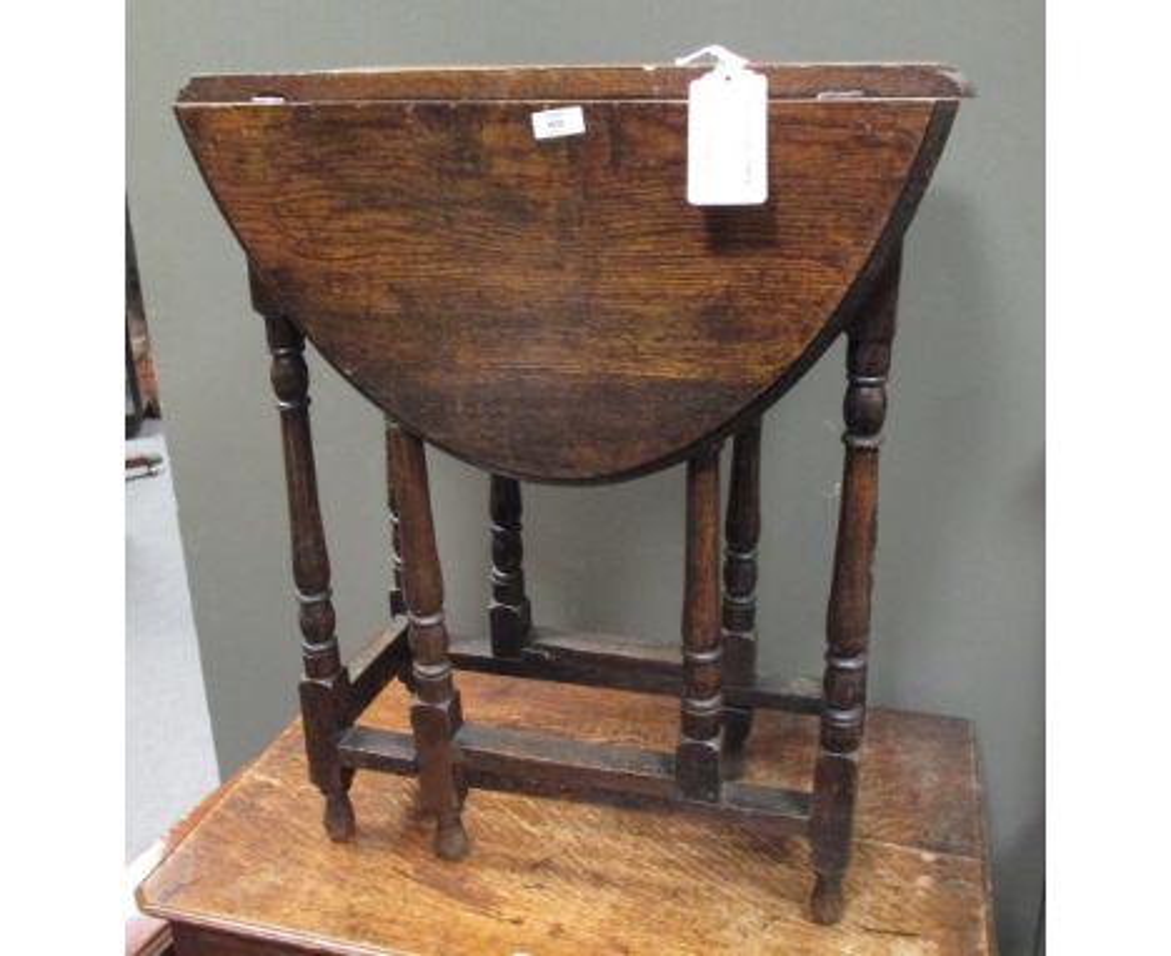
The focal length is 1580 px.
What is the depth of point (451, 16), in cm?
166.8
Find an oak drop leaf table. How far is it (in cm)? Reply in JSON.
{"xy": [574, 389], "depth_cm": 130.3}
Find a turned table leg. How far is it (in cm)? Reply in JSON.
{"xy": [851, 596], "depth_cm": 133.6}
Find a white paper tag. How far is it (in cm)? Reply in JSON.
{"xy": [729, 138], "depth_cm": 117.3}
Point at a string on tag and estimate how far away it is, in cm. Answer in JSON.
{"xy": [716, 56], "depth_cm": 119.3}
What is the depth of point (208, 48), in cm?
177.2
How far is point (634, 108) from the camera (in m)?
1.203
